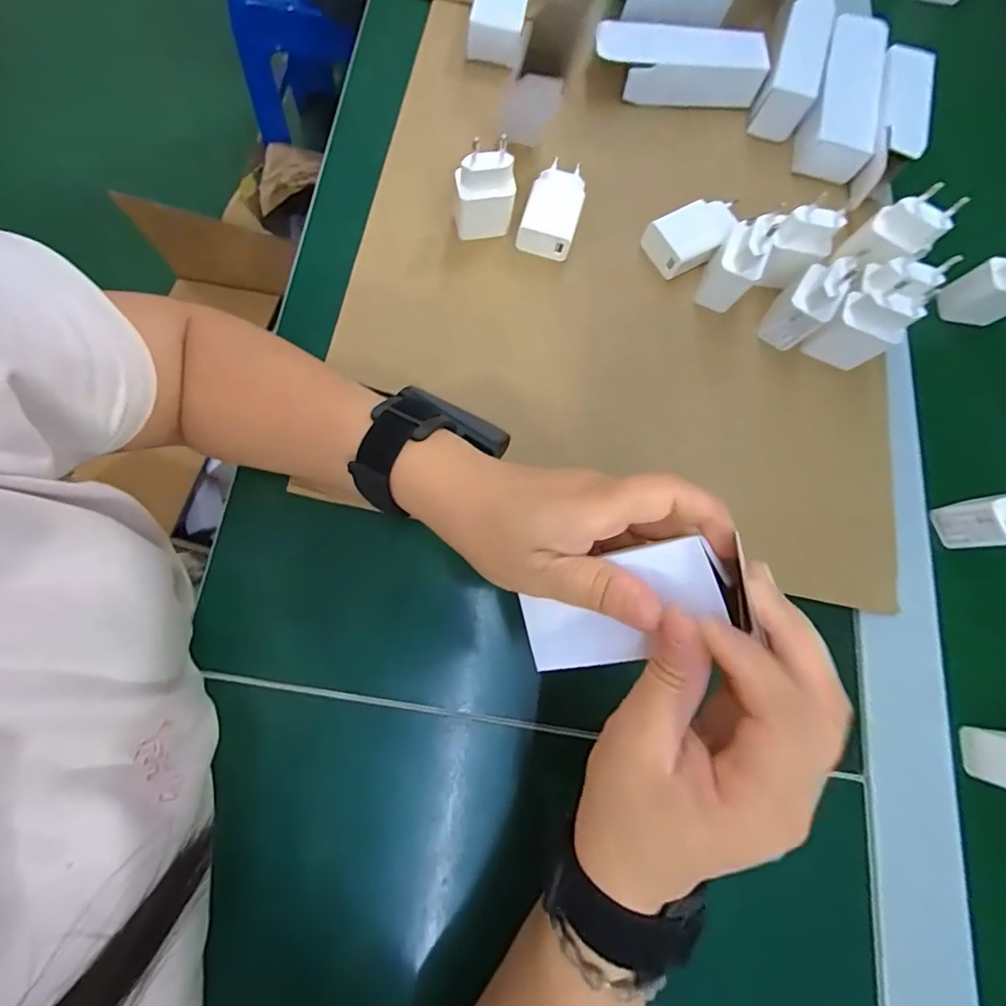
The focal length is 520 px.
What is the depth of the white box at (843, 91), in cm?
41.5
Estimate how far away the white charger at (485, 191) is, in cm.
36.1
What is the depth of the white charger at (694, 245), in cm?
38.5
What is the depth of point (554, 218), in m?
0.373
